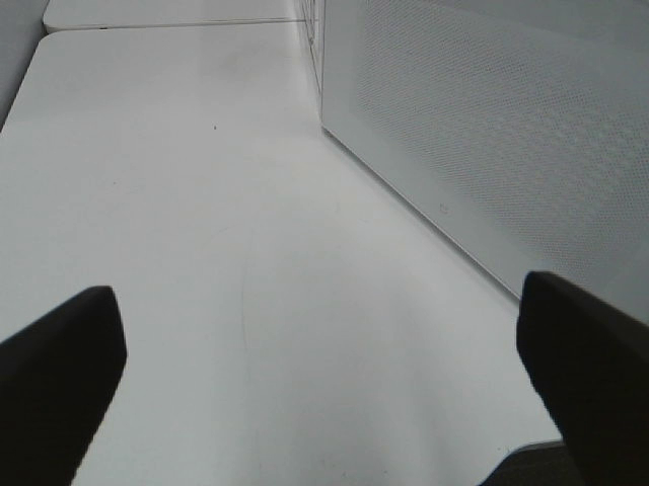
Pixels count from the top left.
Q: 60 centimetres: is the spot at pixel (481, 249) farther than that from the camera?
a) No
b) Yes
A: a)
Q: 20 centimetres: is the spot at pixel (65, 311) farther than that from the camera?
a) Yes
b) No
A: b)
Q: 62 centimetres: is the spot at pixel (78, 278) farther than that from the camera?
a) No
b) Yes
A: a)
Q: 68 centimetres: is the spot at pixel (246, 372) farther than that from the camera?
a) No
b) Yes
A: a)
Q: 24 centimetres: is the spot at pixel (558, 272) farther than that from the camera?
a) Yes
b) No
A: a)
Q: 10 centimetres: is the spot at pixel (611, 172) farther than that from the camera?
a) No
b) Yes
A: b)
